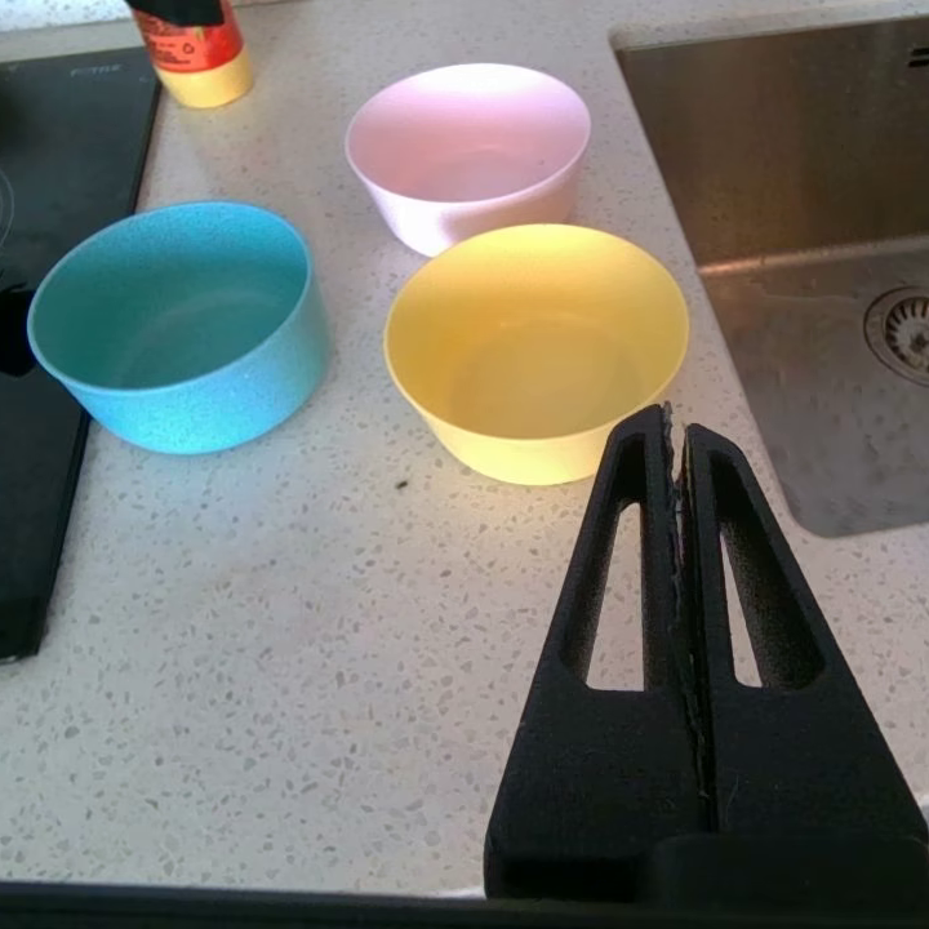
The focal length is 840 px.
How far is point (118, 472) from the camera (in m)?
0.355
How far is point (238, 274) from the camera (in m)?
0.385
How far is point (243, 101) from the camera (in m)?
0.510
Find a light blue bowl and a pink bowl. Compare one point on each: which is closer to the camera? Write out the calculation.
Light blue bowl: at (178, 337), depth: about 38.6 cm
Pink bowl: at (465, 146), depth: about 45.5 cm
Compare the depths: 38.6 < 45.5
Closer to the camera: light blue bowl
